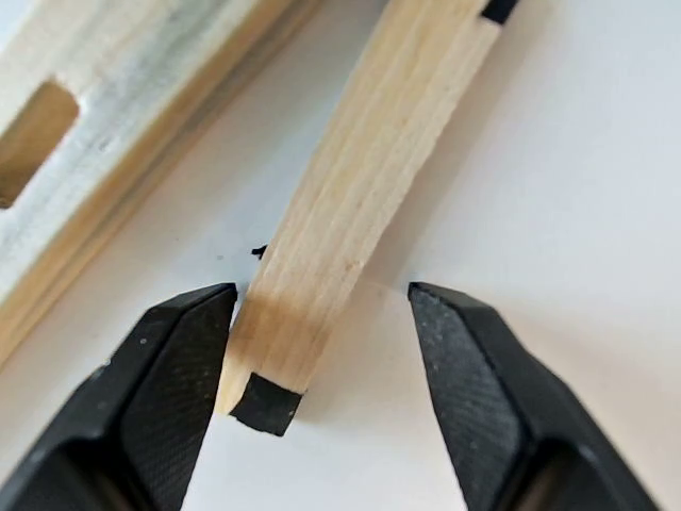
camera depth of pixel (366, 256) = 9.0 cm
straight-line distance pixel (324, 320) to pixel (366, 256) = 2.2 cm
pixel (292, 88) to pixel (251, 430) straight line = 10.7 cm
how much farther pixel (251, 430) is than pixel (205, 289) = 2.1 cm
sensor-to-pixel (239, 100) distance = 9.2 cm
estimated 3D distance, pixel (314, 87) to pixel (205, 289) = 6.4 cm
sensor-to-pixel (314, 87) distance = 9.2 cm
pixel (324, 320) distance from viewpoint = 9.3 cm
